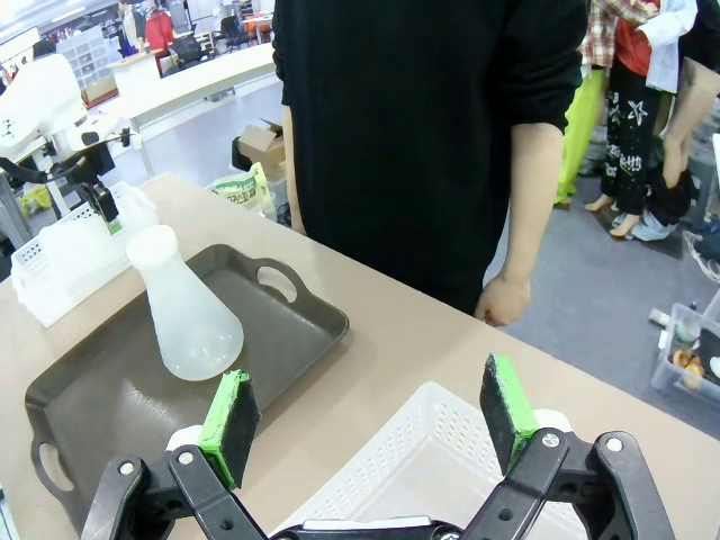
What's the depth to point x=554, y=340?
1.47 m
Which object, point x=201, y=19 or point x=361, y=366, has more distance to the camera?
point x=201, y=19
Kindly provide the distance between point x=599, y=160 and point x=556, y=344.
1.52 m
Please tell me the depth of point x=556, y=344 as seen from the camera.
1.45 m
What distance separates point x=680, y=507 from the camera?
0.27 m
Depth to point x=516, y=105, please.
0.43 m
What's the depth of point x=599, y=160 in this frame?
2.25 m
